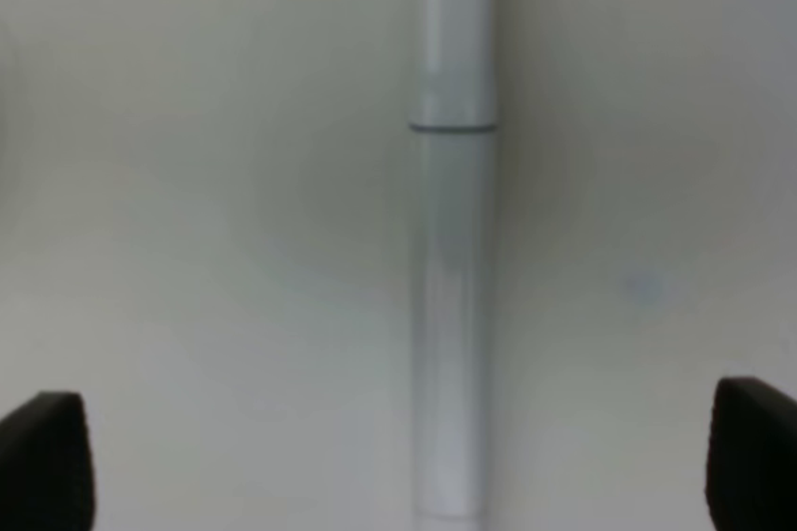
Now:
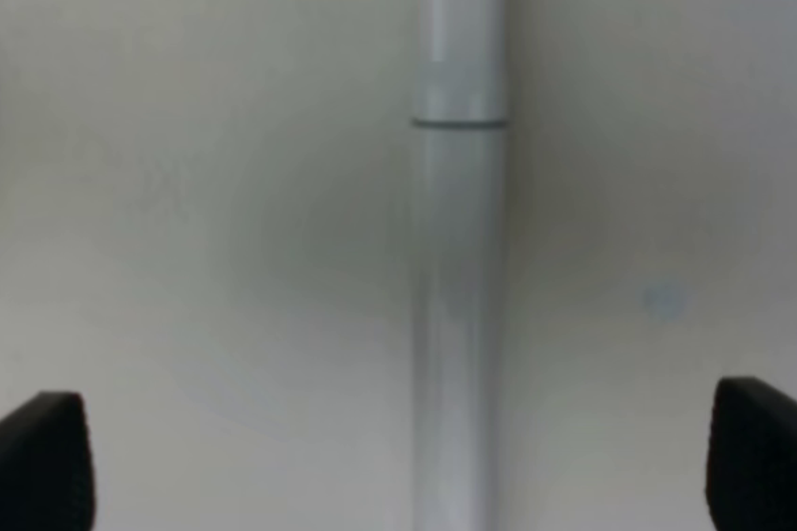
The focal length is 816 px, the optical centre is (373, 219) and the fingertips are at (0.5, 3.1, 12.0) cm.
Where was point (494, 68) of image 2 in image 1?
[485, 77]
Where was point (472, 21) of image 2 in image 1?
[464, 34]
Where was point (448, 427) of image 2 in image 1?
[444, 411]
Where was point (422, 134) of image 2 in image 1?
[418, 138]
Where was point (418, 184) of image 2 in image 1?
[414, 185]
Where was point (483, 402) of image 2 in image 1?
[477, 387]
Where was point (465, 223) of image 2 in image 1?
[459, 221]
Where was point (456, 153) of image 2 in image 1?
[450, 155]
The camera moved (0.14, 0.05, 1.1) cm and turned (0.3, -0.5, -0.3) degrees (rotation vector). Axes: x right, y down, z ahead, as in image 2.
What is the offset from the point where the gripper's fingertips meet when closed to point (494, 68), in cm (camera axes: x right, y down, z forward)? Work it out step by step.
In image 1: (485, 77)
Lens distortion: small
With the camera's turn undone = (485, 77) rotated by (-0.3, 0.5, 0.3) degrees = (493, 82)
Disparity in y = 82 - 68 = 14 px
Pixels from centre = 82 - 219 = -137 px
Depth = (focal length · move down - pixels from centre · move ahead) / disparity = (816 · 0.05 - (-137) · 1.1) / 14 = (40.8 - (-150.7)) / 14 = 191.5 / 14 = 13.7 cm
Right of the camera = (x - centre x) · depth / focal length = (494 - 373) · 13.7 / 816 = 2.0 cm
Down from the camera = (y - centre y) · depth / focal length = (68 - 219) · 13.7 / 816 = -2.5 cm
From the fingertips = (right, down, depth) - fingertips = (2.0, -2.5, 13.7) - (0.5, 3.1, 12.0) = (1.5, -5.6, 1.7) cm
Between the fingers? no
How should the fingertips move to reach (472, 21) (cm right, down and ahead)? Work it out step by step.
In image 1: (464, 34)
Lens distortion: small
With the camera's turn undone = (464, 34) rotated by (-0.3, 0.5, 0.3) degrees = (472, 39)
Disparity in y = 39 - 21 = 18 px
Pixels from centre = 39 - 219 = -180 px
Depth = (focal length · move down - pixels from centre · move ahead) / disparity = (816 · 0.05 - (-180) · 1.1) / 18 = (40.8 - (-198)) / 18 = 238.8 / 18 = 13.3 cm
Right of the camera = (x - centre x) · depth / focal length = (472 - 373) · 13.3 / 816 = 1.6 cm
Down from the camera = (y - centre y) · depth / focal length = (21 - 219) · 13.3 / 816 = -3.2 cm
From the fingertips = (right, down, depth) - fingertips = (1.6, -3.2, 13.3) - (0.5, 3.1, 12.0) = (1.1, -6.3, 1.3) cm
Between the fingers? no
